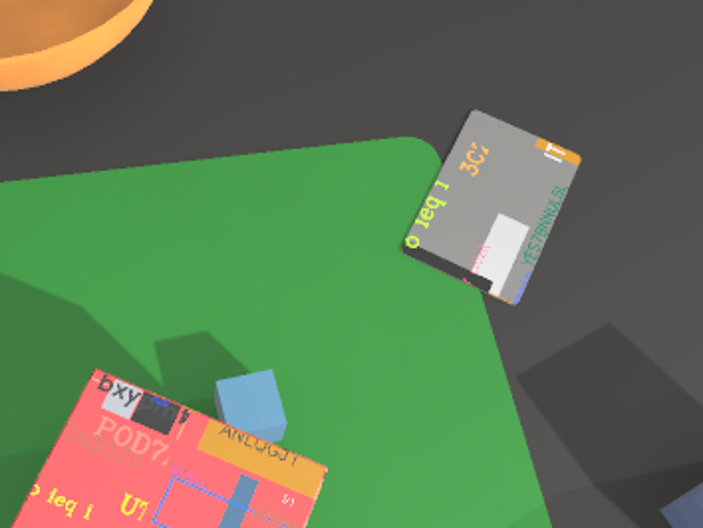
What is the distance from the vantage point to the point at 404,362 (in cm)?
37.7

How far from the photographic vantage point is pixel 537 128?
1.451 ft

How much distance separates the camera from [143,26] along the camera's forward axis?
17.14 inches

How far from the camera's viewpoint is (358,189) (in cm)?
41.1

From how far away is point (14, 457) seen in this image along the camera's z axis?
333 millimetres

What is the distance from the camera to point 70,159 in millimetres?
396

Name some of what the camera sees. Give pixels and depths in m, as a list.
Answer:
- block [251,405]: 0.335 m
- card [493,207]: 0.417 m
- box [167,513]: 0.259 m

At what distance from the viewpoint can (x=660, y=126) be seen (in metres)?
0.45

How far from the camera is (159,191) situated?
39.5 centimetres
